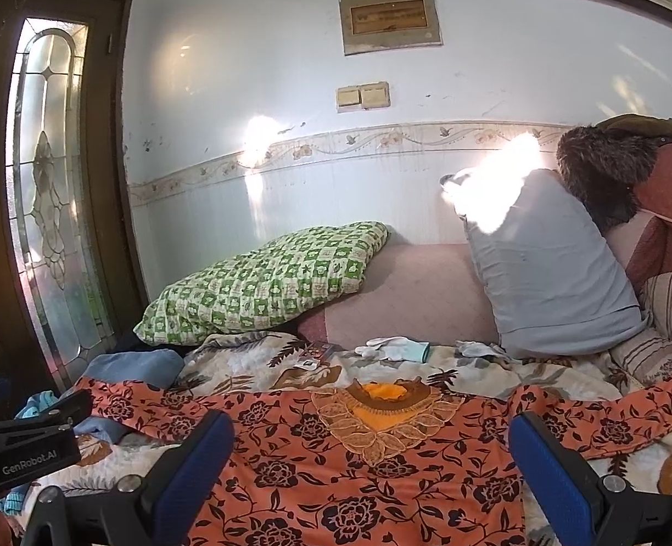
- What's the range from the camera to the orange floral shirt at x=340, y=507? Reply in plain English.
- Approximately 35.8 centimeters.
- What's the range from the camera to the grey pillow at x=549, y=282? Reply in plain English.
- I'd say 62.8 centimeters.
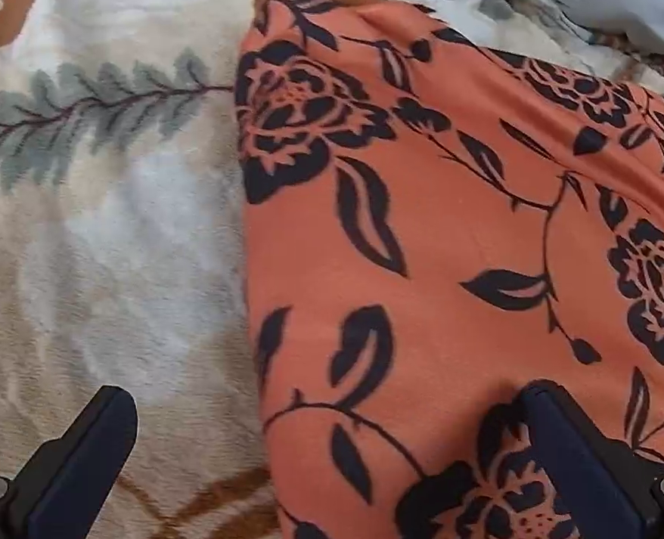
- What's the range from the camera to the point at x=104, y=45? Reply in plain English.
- Approximately 20.9 centimeters.
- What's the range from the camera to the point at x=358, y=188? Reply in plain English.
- I'd say 13.7 centimeters.
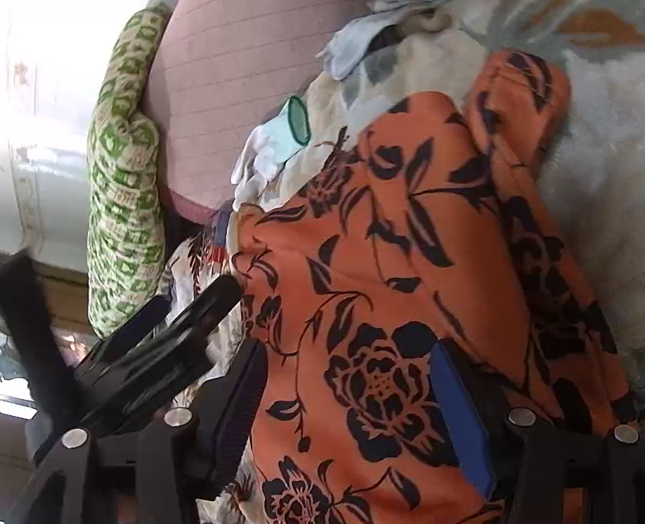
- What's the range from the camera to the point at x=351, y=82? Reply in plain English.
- Approximately 30.1 centimeters.
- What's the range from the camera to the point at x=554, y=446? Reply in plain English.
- I'd say 6.0 centimeters.
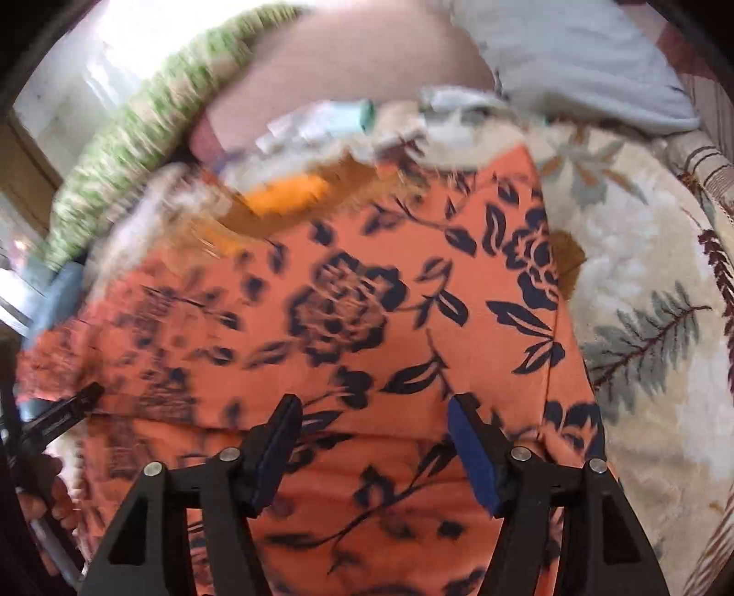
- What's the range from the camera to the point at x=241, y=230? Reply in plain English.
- Approximately 21.6 centimeters.
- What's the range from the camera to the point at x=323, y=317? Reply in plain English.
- I'd say 15.5 centimeters.
